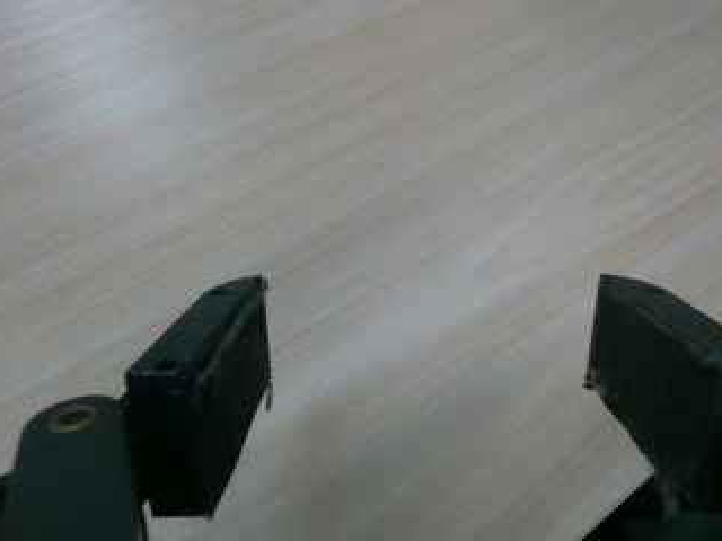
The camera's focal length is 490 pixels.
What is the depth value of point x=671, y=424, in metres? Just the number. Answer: 0.071
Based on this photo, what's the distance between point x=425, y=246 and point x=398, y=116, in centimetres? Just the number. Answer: 5.8
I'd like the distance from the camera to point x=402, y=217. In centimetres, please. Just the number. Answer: 15.8
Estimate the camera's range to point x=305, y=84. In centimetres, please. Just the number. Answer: 19.1
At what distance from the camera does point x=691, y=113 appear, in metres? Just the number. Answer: 0.175
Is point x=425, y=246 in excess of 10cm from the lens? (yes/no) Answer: yes
